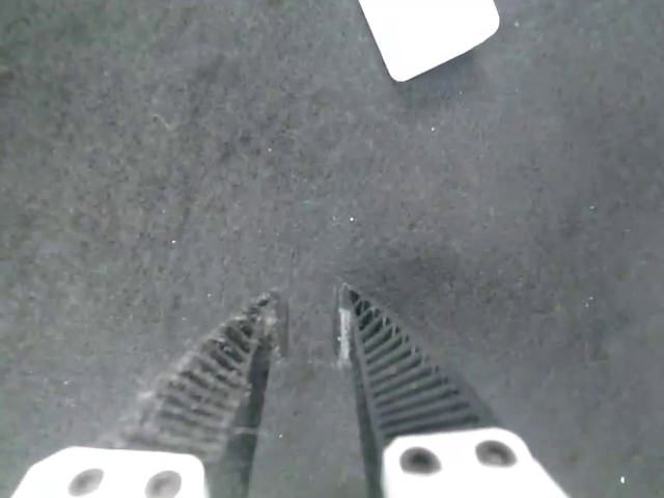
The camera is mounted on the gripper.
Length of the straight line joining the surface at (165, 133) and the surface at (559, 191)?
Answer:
135 mm
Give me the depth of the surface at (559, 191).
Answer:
166 mm
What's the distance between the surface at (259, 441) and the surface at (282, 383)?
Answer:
24 mm
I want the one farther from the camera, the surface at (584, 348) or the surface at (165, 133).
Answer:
The surface at (584, 348)
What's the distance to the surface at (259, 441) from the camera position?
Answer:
173 mm
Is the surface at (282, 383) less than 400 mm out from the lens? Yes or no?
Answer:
Yes
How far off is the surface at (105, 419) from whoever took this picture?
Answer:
167 mm
